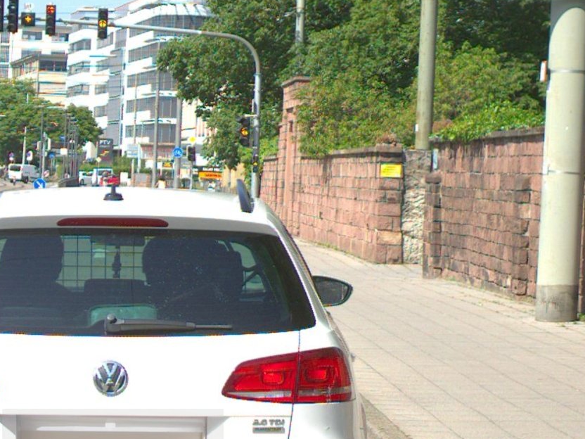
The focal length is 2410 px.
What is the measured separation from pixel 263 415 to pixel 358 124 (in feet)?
139

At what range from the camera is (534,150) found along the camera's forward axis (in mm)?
29112

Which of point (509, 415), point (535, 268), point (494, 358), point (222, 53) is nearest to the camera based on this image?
point (509, 415)

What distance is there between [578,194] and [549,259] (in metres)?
4.20

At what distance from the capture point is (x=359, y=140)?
4788 centimetres

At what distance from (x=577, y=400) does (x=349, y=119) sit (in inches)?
1382

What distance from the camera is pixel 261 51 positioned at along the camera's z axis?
242 ft

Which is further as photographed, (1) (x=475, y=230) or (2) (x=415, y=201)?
(2) (x=415, y=201)

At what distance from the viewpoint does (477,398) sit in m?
15.5

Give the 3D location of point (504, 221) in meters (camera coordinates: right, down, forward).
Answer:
(2.73, 0.02, 31.25)

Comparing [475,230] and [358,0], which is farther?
[358,0]

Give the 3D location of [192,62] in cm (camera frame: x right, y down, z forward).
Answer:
(-326, -509, 7841)

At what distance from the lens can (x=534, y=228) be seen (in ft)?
93.9

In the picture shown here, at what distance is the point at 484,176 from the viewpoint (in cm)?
3336

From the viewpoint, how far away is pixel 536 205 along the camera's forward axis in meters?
28.7

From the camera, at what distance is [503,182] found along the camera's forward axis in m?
31.5

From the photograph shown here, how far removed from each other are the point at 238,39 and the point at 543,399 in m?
61.2

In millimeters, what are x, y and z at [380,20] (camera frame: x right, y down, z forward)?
(2352, -5279, 64618)

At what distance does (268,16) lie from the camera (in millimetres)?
75410

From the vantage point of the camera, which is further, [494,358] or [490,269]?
[490,269]

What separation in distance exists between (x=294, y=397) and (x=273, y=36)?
67.4 m

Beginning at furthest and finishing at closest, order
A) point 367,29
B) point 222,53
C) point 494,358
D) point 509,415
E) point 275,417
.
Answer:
point 222,53, point 367,29, point 494,358, point 509,415, point 275,417

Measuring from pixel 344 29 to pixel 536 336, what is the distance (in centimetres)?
5056
